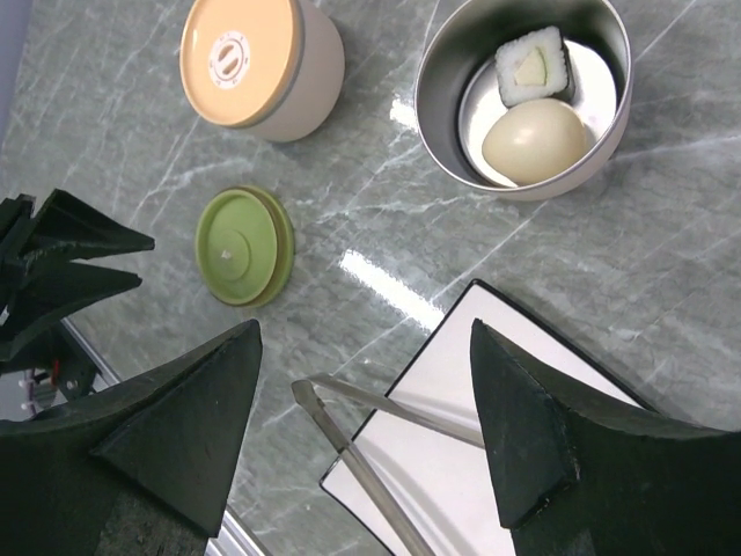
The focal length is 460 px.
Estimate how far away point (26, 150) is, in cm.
63.0
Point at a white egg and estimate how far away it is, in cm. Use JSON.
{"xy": [536, 141], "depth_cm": 25.9}
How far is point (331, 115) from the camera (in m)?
0.379
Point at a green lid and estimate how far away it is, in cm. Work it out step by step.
Position in the image: (246, 232)
Edge pixels: (244, 188), (244, 304)
Apparent size = 304 - 188 = 116 px
Real size ≈ 10.4 cm
Distance from the camera = focal length · real size / apparent size = 460 · 10.4 / 116 = 41.2 cm
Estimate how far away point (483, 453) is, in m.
0.314
